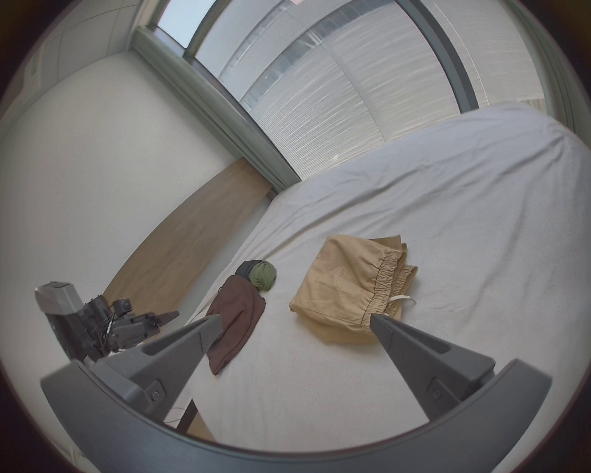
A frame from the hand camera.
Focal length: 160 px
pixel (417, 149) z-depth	20.8 inches
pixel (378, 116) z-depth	31.7 inches
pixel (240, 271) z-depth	25.4 inches
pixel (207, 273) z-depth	37.4 inches
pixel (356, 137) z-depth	37.9 inches
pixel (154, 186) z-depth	32.1 inches
